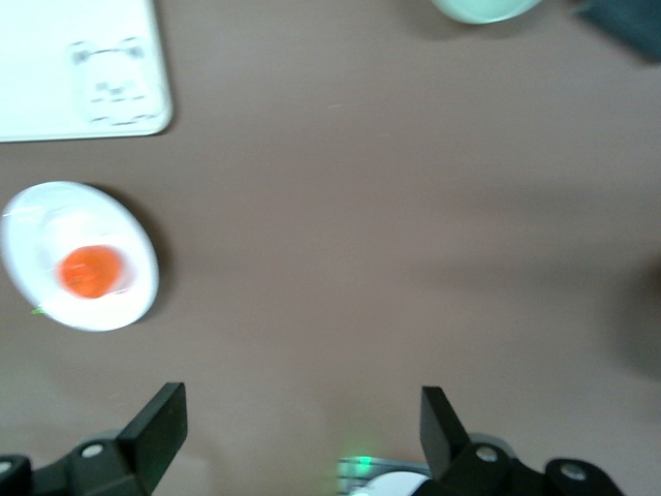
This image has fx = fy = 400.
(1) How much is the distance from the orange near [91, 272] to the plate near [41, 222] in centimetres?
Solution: 11.5
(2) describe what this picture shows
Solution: A wrist camera looks down on a grey-brown surface with a white plate holding a round orange item, a white board or tray with an animal face on it, a few partly visible objects, and black gripper fingers at the bottom edge.
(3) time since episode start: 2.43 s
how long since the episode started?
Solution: It has been 2.43 s since the episode started.
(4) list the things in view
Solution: A white plate, a round orange item, a white board or tray with an animal face print, part of a pale green dish, a dark teal item, a partly hidden item at the bottom, and two black gripper fingers.
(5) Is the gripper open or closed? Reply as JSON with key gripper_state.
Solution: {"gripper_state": "open"}
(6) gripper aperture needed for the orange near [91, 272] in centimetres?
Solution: 7.8
